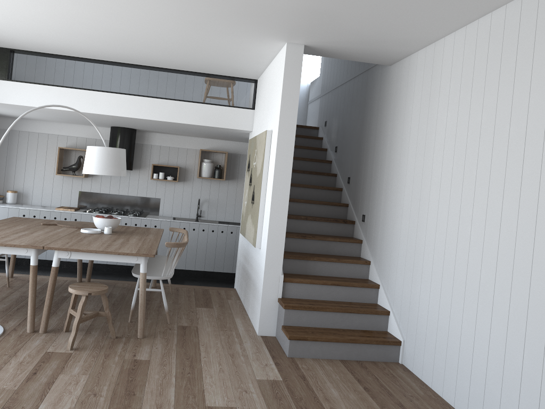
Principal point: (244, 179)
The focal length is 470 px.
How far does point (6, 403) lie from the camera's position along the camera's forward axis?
282cm

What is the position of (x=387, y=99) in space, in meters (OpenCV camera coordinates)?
(1.51, -0.85, 5.01)

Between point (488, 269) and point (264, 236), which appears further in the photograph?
point (264, 236)

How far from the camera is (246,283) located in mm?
5526

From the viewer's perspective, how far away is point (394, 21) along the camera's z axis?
3746mm

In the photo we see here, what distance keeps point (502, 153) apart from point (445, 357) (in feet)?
5.14

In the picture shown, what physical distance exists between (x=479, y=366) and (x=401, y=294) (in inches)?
46.9

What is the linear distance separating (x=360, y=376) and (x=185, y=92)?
408 cm

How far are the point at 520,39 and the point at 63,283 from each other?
5.35 m

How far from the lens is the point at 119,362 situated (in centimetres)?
359

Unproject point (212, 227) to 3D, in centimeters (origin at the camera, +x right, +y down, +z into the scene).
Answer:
(-53, 78, 757)

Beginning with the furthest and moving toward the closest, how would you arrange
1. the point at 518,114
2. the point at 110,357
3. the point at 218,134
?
the point at 218,134, the point at 110,357, the point at 518,114

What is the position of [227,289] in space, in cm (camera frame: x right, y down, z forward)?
(-23, 148, 631)

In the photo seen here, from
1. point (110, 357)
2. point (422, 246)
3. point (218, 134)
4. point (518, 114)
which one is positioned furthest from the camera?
point (218, 134)

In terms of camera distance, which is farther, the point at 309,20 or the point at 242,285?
the point at 242,285

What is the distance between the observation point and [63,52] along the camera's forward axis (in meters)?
5.84

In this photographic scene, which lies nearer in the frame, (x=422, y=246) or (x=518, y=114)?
(x=518, y=114)

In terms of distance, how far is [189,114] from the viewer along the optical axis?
6191 mm

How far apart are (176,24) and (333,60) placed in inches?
134

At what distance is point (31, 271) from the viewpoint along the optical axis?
4056 mm

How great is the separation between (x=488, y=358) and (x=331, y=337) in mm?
1342

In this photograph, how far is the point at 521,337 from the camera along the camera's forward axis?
2.79 m

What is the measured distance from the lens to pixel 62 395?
2.99 meters
